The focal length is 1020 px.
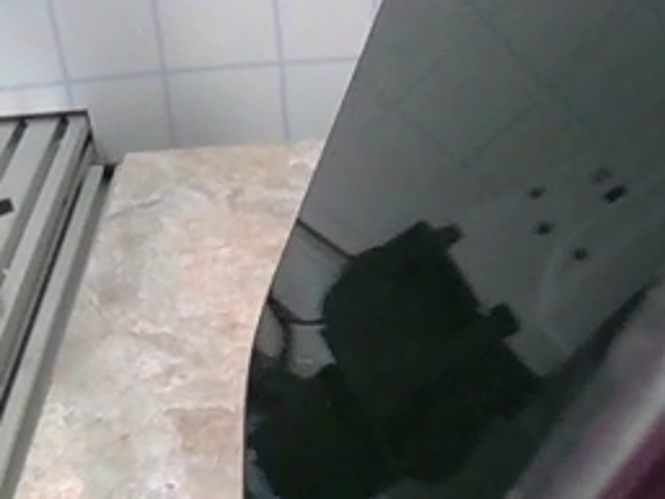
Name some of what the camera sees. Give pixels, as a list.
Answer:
- dark-screened phone (498,296)

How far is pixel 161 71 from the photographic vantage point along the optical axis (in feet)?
2.317

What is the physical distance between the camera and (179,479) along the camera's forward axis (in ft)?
1.308

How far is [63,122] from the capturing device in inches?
28.33

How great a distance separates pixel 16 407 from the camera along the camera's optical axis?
450 millimetres

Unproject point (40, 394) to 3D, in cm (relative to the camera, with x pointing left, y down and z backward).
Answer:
(13.5, 6.7, -46.0)

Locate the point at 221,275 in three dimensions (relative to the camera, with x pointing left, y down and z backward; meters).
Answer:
(0.058, 0.014, -0.533)

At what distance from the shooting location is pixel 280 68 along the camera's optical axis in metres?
0.707

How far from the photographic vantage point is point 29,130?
706 millimetres

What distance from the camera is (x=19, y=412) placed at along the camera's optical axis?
446 mm

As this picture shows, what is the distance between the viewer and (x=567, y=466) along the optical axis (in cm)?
4.9
